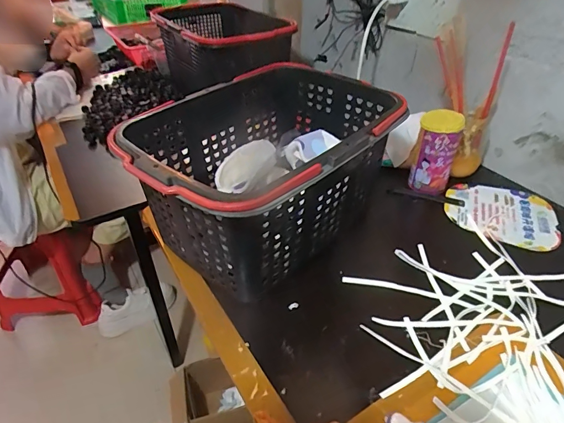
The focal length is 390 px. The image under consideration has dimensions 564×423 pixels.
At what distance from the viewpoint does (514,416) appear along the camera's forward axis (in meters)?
0.377

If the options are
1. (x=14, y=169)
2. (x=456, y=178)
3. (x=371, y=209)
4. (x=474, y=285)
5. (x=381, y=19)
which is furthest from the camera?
(x=14, y=169)

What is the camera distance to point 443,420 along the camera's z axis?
14.85 inches

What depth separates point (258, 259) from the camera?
0.458 m

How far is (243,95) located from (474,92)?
43.0 centimetres

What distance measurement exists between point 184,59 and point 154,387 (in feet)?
3.281

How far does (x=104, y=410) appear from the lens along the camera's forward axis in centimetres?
126.4

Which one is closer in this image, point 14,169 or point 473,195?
point 473,195

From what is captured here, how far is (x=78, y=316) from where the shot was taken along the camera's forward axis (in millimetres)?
1332

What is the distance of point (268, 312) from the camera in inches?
19.34

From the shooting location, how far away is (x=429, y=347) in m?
0.445

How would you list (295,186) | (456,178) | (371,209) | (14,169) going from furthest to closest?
(14,169) > (456,178) > (371,209) > (295,186)

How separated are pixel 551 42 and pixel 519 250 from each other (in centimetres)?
32.4

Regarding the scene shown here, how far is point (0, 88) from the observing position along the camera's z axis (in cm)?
84.9

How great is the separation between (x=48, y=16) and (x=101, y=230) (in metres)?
0.782

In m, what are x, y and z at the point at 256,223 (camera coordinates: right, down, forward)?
(-0.027, 0.013, 0.420)

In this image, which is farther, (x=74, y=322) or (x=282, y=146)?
(x=74, y=322)

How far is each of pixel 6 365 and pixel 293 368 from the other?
134.1 centimetres

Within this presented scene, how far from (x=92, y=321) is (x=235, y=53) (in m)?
1.014

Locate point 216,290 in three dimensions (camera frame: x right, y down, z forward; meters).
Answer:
(-0.085, 0.104, 0.516)

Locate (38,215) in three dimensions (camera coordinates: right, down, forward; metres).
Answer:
(-0.664, 0.010, 1.074)

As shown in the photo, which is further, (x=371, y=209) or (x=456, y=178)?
(x=456, y=178)

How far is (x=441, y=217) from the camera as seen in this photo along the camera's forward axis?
0.635 meters
